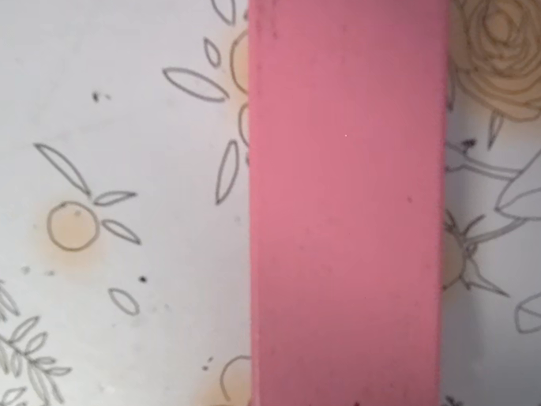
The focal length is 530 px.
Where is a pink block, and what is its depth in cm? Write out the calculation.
Pixel: (342, 381)
Endpoints: (250, 197), (441, 199)
Size in pixels = sqrt((441 - 250)^2 + (199 - 197)^2) = 191 px
True size ≈ 2.8 cm
Depth = focal length * true size / size in pixels = 530 * 2.8 / 191 = 7.8 cm
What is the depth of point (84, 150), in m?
0.092
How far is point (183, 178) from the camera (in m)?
0.093
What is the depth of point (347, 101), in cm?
7.7
